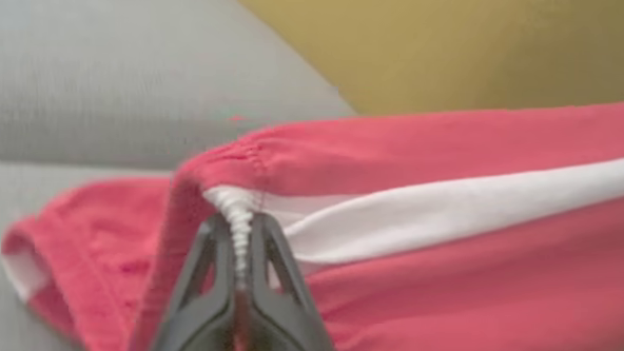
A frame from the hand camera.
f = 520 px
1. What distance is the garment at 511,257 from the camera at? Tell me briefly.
Looks like 14.2 cm.
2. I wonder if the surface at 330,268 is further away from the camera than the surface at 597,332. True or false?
False.
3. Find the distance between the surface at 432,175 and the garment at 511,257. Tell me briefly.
Roughly 2.9 cm in a straight line.
